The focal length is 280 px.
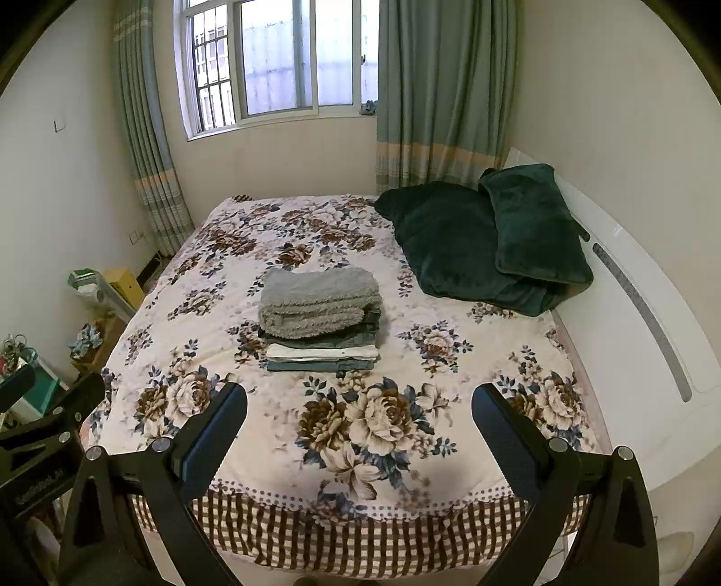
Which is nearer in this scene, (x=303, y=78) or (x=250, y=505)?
(x=250, y=505)

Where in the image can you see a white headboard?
(639,315)

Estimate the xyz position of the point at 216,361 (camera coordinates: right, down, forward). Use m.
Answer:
(-0.475, 0.185, 0.810)

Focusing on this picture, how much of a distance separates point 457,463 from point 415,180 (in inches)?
66.70

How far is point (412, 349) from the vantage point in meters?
0.877

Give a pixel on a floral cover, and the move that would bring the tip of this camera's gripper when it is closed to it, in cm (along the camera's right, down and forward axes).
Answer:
(450, 360), offset (28.2, 14.2, 71.4)

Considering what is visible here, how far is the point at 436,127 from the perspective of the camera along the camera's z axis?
58.09 inches

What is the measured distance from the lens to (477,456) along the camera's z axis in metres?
0.613

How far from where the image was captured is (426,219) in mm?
1150

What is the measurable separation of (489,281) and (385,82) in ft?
4.302

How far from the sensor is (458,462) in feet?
1.999

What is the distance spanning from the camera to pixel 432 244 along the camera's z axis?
1.055 m

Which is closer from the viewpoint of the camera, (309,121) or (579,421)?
(579,421)

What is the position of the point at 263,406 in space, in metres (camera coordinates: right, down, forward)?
(-0.277, 0.287, 0.715)

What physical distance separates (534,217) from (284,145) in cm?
158.7

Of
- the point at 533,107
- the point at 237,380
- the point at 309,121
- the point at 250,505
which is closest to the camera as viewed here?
the point at 250,505

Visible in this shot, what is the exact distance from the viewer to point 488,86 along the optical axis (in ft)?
3.899

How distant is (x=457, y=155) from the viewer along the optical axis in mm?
1609

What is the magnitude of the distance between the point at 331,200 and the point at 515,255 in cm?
114.2
